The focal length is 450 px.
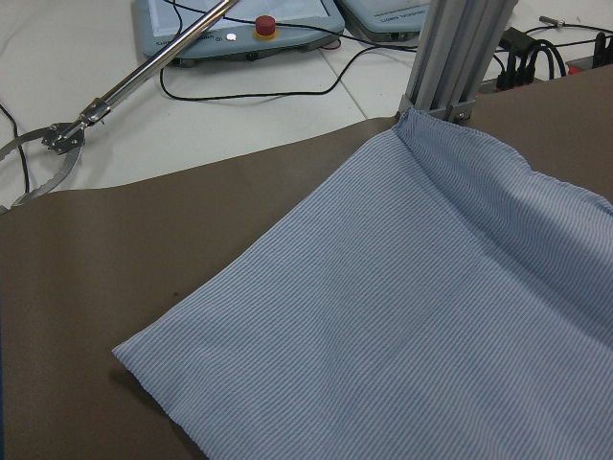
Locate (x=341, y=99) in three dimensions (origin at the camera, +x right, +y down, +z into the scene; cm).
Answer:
(4.8, -18.5, 61.8)

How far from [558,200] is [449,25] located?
0.524 ft

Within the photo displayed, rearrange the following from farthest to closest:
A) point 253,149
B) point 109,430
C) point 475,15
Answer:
point 253,149 → point 475,15 → point 109,430

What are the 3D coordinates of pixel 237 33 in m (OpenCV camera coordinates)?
(-0.100, -0.284, 0.635)

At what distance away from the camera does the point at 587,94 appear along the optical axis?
47.9 centimetres

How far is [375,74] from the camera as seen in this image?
0.654 m

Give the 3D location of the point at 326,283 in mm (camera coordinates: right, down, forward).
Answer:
(14, 38, 331)

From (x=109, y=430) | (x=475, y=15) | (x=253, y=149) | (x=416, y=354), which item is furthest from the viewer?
(x=253, y=149)

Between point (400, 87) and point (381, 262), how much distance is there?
38.2 cm

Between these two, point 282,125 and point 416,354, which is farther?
point 282,125

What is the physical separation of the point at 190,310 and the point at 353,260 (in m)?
0.126

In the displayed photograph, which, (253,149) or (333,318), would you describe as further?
(253,149)

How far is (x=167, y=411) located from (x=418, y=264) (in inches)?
7.97

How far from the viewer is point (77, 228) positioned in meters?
0.350

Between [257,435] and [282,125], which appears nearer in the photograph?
[257,435]

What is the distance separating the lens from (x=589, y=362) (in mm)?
300

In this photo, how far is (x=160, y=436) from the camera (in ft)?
0.877

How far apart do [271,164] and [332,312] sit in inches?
6.13

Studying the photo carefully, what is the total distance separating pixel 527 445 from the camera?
0.268 metres

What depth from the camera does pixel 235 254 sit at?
347mm

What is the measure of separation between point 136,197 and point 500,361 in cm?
30.4

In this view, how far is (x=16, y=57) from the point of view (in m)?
0.643

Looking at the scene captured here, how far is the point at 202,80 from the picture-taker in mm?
624
